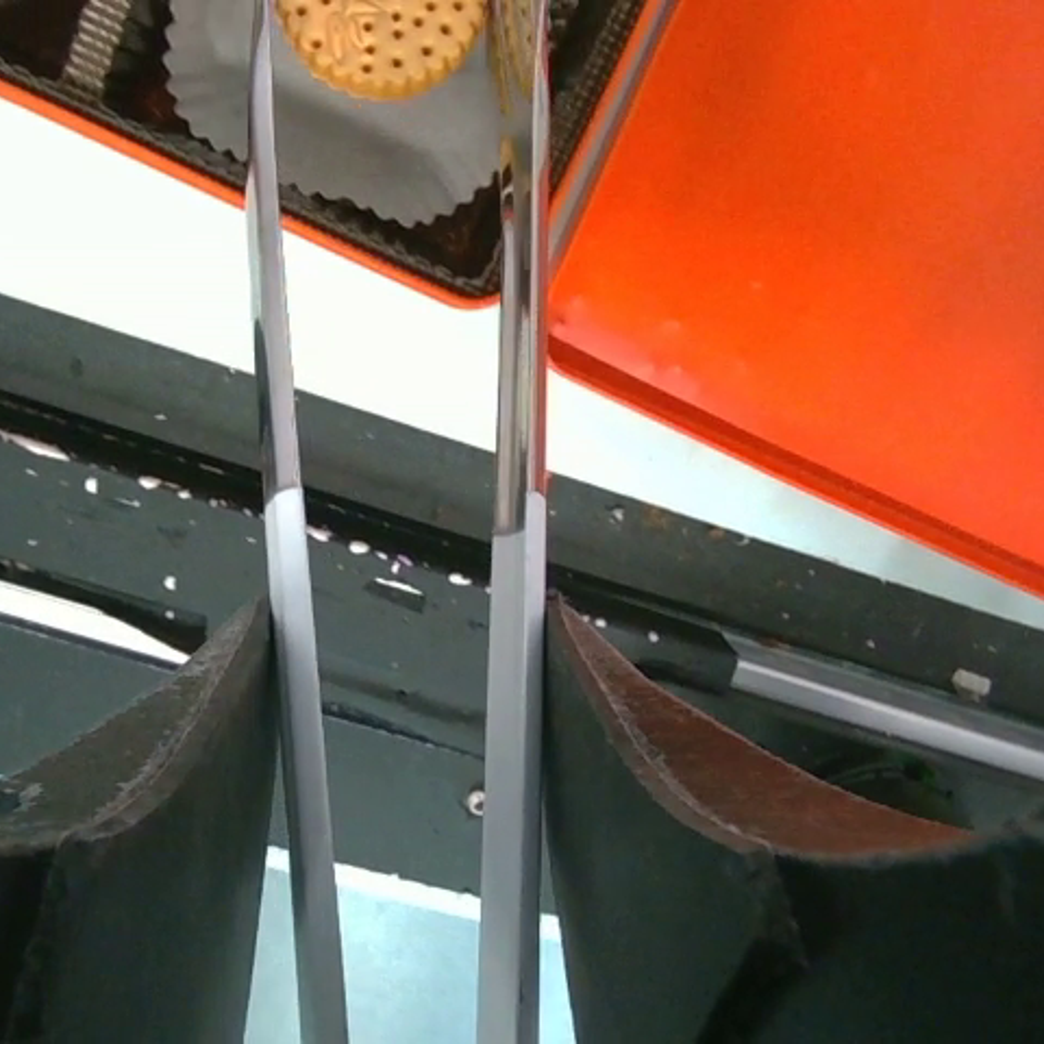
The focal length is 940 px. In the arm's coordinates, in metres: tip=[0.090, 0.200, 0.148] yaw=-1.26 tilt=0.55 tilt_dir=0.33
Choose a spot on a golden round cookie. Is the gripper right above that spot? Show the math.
Golden round cookie: pixel (377, 44)
Where the gripper would land: (418, 421)
Offset right in the image ≈ -0.010 m
Offset up in the image ≈ 0.099 m
Image right, in the arm's axes = (cos(yaw), sin(yaw)) = (cos(-1.26), sin(-1.26)) = (0.306, -0.952)
Image up, in the arm's axes = (-sin(yaw), cos(yaw)) = (0.952, 0.306)
Move = offset right × image right + offset up × image up = -0.010 × (0.306, -0.952) + 0.099 × (0.952, 0.306) = (0.091, 0.040) m
Goal = tip + move = (0.090, 0.200) + (0.091, 0.040) = (0.181, 0.240) m
Length of the move = √(0.091² + 0.040²) = 0.099 m
Lined up (within 0.02 m)? 0.099 ≥ 0.02, so no
